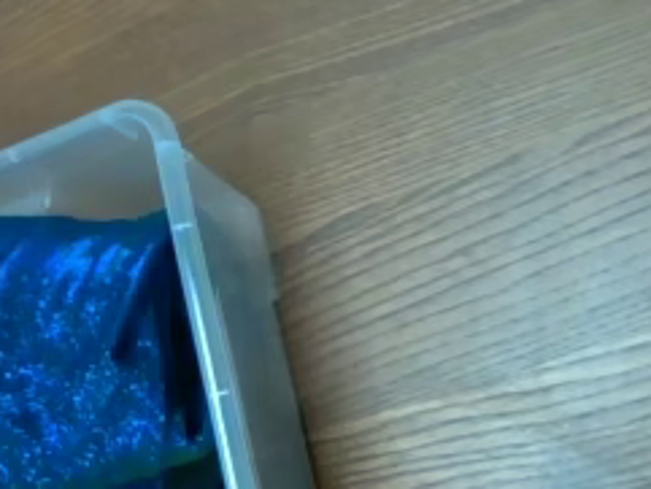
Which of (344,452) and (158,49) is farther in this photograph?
(158,49)

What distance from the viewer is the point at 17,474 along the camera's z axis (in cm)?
42.3

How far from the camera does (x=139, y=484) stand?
42.7 cm

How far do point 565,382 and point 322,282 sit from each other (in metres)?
0.155

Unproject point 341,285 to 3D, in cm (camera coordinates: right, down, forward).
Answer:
(1.1, 2.4, 52.8)

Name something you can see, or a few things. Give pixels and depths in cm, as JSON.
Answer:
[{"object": "container", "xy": [241, 439], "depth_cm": 39.5}]

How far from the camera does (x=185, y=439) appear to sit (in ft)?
1.362

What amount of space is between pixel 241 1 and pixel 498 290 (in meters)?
0.262

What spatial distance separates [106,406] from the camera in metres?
0.406

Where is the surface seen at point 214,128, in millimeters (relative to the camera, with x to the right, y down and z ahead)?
(-71, -76, 579)

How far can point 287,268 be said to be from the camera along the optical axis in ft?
1.782

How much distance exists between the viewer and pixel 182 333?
1.432 ft

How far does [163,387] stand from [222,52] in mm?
258

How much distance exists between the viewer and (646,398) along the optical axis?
0.454m

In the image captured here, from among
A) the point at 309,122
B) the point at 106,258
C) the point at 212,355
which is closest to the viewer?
the point at 212,355

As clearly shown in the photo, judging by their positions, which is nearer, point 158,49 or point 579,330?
point 579,330

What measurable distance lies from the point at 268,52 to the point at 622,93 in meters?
0.227

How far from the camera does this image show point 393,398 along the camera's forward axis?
50.5 cm
